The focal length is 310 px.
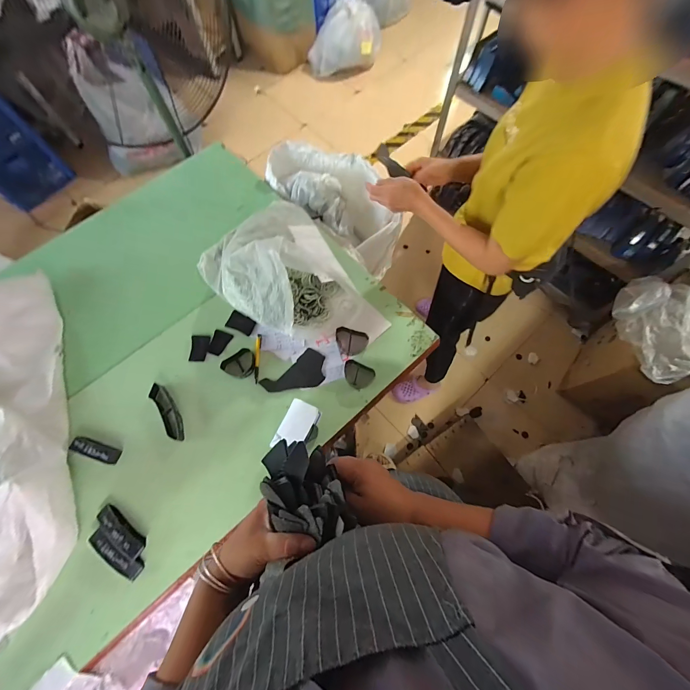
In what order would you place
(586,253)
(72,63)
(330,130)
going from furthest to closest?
(330,130)
(72,63)
(586,253)

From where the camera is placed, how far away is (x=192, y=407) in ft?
2.575

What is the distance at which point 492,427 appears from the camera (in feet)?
4.970

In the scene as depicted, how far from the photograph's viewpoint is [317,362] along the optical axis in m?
0.837

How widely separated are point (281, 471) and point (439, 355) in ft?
3.369

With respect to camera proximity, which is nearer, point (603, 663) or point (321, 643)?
point (603, 663)

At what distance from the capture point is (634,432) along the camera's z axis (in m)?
0.914

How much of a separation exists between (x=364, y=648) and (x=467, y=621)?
6.4 centimetres

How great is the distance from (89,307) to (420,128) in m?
2.251

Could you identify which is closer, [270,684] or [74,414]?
[270,684]

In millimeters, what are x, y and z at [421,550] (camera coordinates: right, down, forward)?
(62, 167, 255)

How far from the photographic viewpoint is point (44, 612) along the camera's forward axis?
0.654 metres

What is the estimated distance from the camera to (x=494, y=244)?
63.4 cm

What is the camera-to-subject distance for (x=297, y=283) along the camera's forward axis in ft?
2.913

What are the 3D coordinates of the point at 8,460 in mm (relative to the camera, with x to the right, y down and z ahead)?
(-751, 259, 704)

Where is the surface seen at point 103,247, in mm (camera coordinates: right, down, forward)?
(-742, -301, 969)

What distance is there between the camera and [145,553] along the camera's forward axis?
686 mm

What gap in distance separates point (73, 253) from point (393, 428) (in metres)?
1.363

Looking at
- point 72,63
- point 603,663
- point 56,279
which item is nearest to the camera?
point 603,663

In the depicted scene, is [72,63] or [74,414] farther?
[72,63]

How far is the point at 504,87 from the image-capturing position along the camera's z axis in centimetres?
115.5

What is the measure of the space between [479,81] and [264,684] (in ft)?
5.362

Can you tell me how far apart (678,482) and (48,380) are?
5.344 ft
